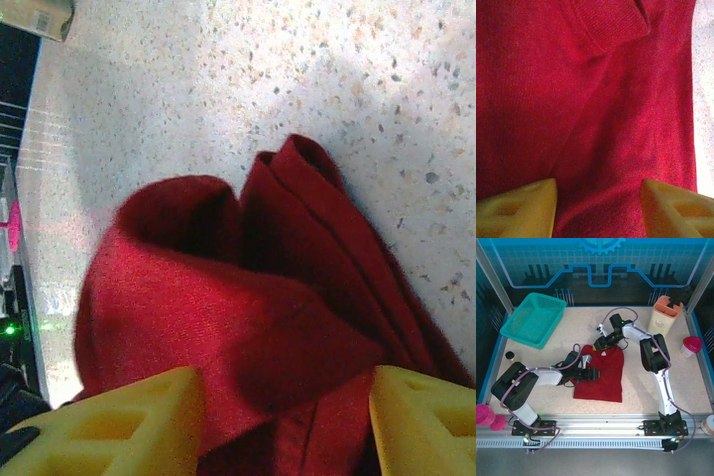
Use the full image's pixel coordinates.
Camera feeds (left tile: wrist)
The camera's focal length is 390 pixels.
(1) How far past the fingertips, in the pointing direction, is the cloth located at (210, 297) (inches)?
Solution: 0.4 in.
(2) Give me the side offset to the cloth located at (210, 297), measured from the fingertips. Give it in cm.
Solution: 1.8 cm to the left.
